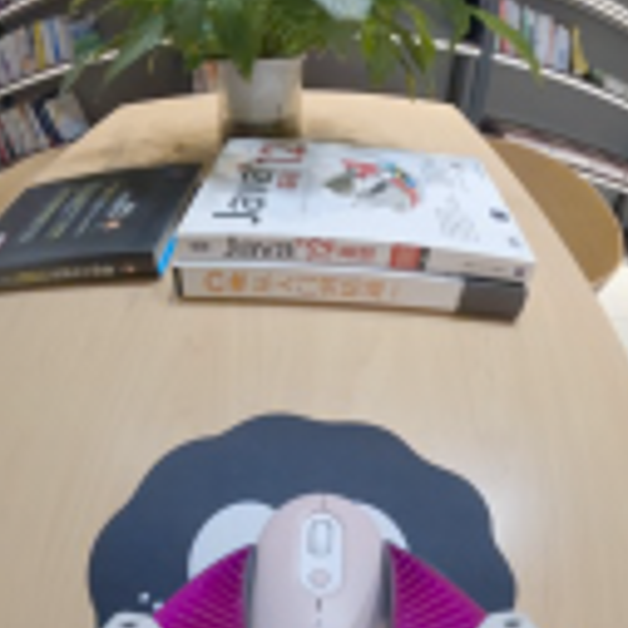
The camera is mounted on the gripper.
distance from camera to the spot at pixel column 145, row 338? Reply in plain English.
It's 30 cm away.
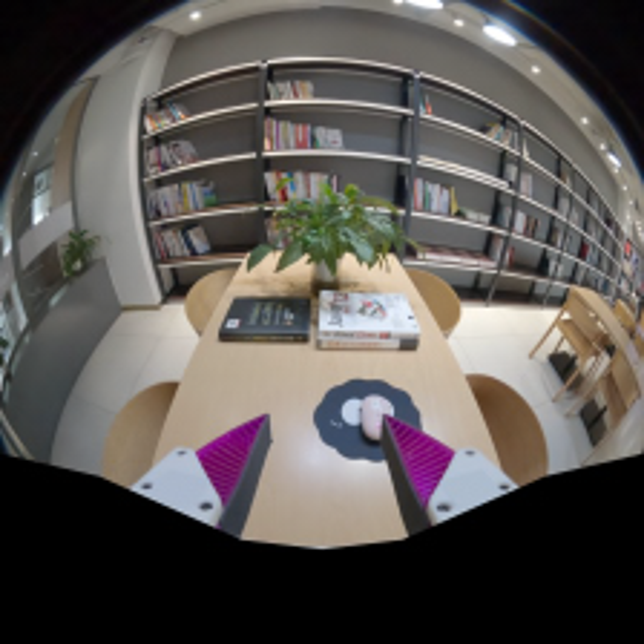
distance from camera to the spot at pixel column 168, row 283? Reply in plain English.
It's 225 cm away.
